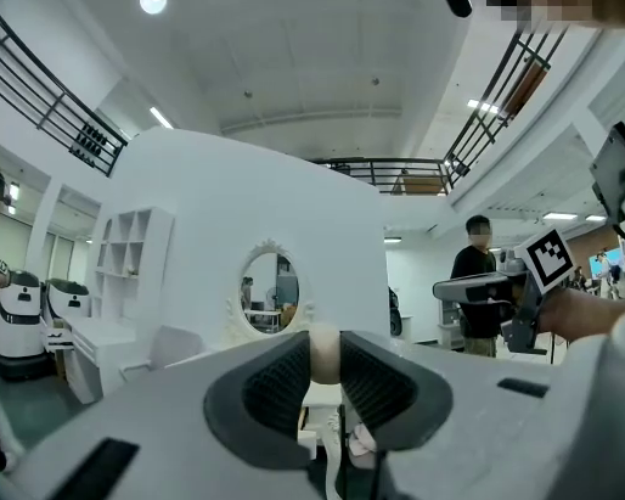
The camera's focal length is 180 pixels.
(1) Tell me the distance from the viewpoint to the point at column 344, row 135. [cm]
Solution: I'd estimate 516 cm.
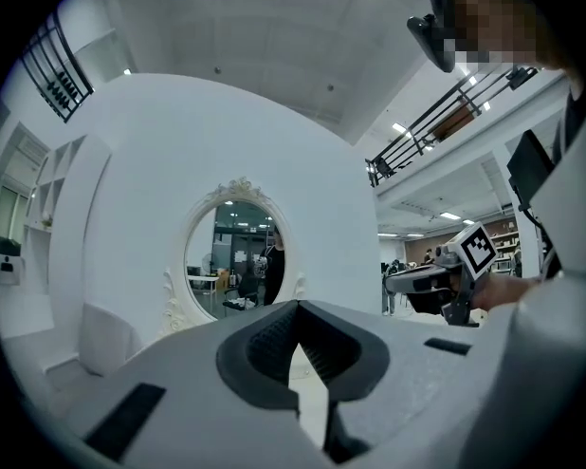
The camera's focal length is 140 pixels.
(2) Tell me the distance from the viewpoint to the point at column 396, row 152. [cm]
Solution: I'd estimate 277 cm.
